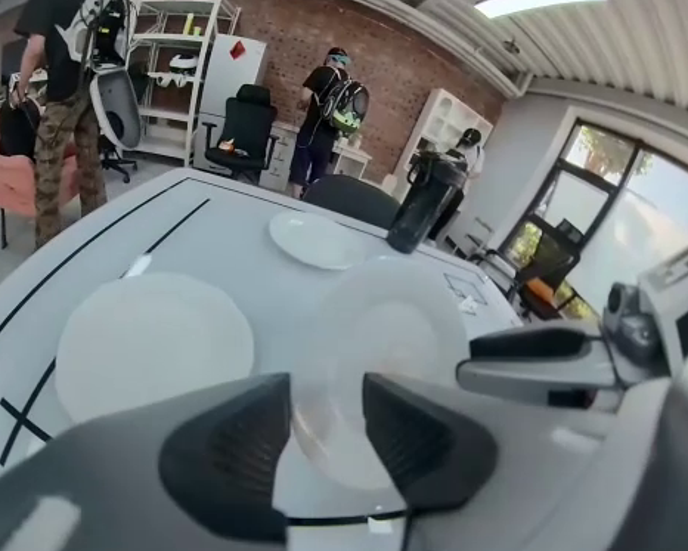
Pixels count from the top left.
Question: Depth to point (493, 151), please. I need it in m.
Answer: ~2.70 metres

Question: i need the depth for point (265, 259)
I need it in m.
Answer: ~0.27 metres

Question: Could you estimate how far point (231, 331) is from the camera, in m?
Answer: ~0.18 metres

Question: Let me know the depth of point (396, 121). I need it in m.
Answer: ~2.60 metres

